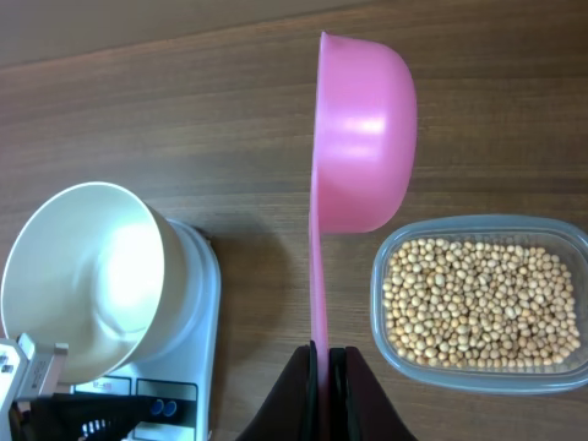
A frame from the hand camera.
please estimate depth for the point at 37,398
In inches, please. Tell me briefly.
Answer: The depth of the point at 37,398 is 12.0 in.
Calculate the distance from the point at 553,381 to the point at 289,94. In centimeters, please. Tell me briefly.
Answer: Measured point to point, the point at 553,381 and the point at 289,94 are 37.0 cm apart.
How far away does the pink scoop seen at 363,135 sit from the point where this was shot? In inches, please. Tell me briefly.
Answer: The distance from the camera to the pink scoop seen at 363,135 is 4.4 in.
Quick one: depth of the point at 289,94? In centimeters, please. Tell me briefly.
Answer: The estimated depth of the point at 289,94 from the camera is 45.6 cm.
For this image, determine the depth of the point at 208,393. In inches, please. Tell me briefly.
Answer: From the lens, the point at 208,393 is about 14.8 in away.
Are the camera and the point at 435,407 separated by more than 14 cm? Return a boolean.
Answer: true
